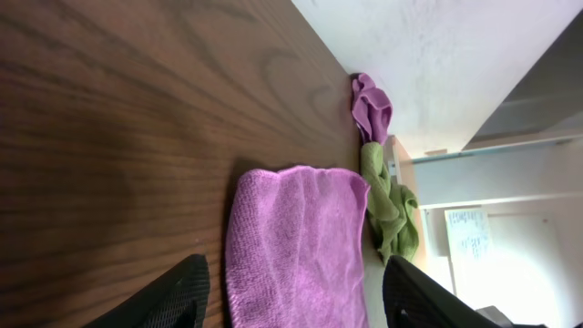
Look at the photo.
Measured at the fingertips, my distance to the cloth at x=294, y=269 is 11.8 centimeters.
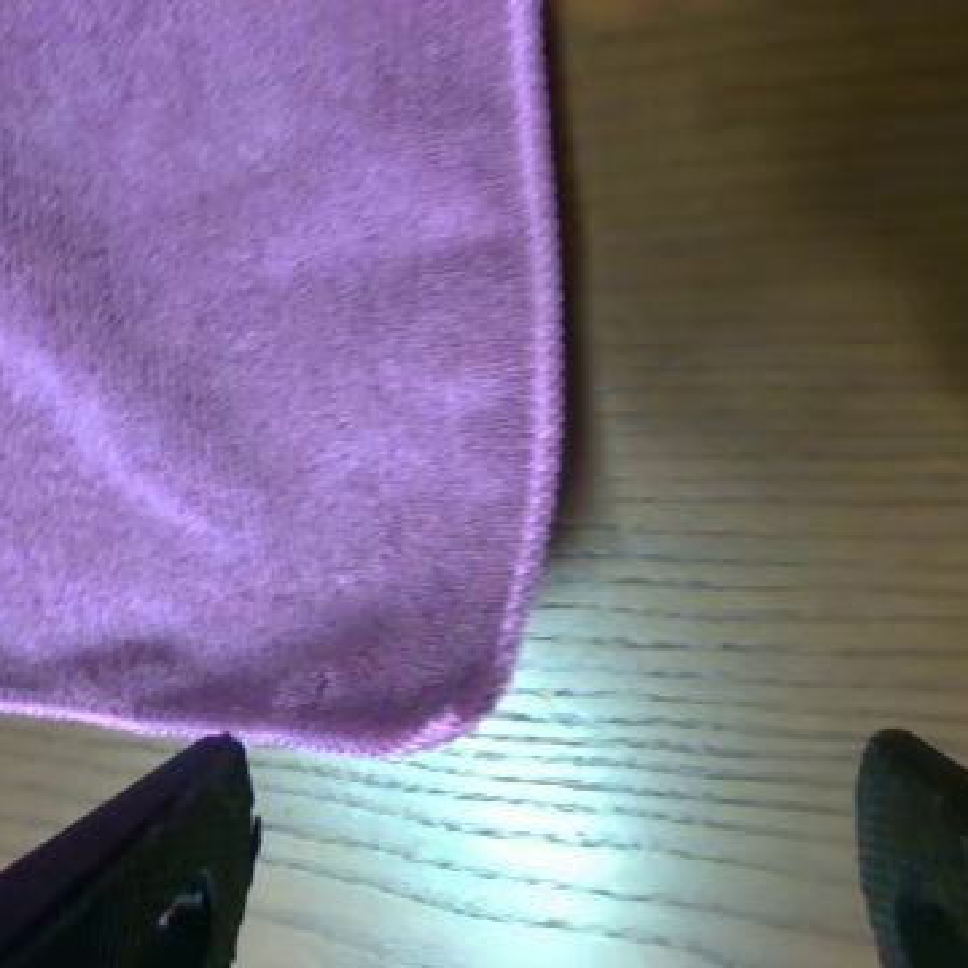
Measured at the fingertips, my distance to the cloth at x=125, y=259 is 12.5 centimeters.
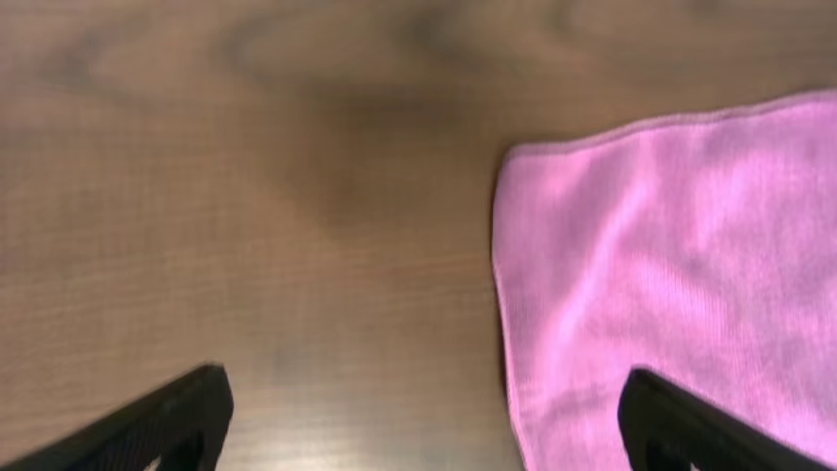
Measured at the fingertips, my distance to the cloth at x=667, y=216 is 22.8 centimeters.
